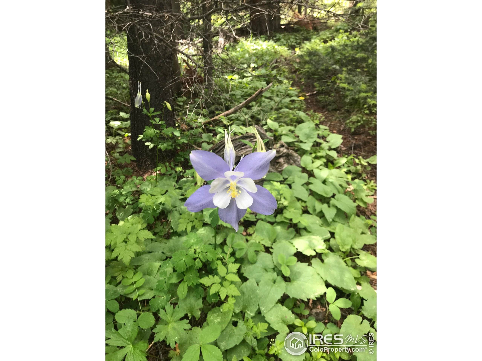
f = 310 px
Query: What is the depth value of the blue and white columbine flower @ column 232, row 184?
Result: 25.0 cm
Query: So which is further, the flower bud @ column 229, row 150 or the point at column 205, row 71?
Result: The point at column 205, row 71
